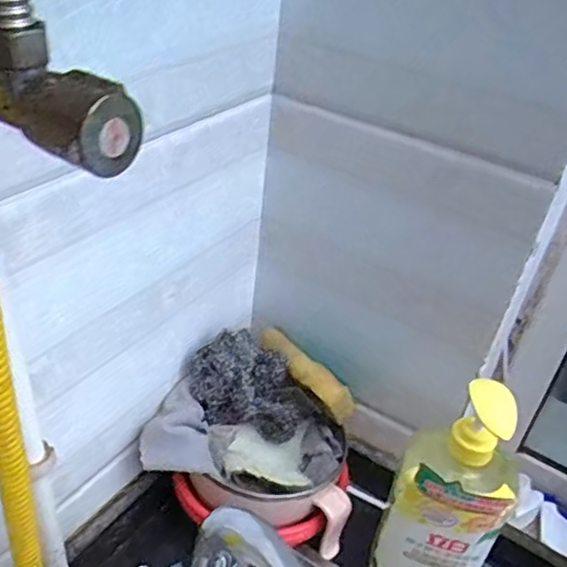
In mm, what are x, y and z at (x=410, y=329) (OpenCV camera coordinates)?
(120, 44, 592)

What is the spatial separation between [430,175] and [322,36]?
0.467ft

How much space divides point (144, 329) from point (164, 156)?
15.7 centimetres

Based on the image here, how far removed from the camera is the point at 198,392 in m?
0.607

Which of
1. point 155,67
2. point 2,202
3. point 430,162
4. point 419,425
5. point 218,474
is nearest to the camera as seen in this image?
point 2,202

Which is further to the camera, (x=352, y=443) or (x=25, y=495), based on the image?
(x=352, y=443)

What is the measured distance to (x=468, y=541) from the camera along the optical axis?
0.514 metres

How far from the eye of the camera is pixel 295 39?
0.525m

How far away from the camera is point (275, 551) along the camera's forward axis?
0.922ft

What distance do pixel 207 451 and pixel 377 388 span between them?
7.51 inches

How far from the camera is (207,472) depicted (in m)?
0.564

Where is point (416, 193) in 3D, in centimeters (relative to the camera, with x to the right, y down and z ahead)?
(10.9, -7.4, 51.9)

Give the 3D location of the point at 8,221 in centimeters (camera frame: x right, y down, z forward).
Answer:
(-16.7, -3.7, 37.9)

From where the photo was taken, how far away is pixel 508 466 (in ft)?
2.398

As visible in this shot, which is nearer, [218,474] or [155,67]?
[155,67]

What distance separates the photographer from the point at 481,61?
0.451 m

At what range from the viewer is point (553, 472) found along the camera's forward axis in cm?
70.6

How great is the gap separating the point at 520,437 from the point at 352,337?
0.802ft

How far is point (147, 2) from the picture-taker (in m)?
0.397

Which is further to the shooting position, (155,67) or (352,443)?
(352,443)

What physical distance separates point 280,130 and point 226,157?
61 millimetres

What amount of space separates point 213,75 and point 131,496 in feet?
1.360

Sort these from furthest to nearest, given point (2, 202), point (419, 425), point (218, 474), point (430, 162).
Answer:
point (419, 425)
point (218, 474)
point (430, 162)
point (2, 202)
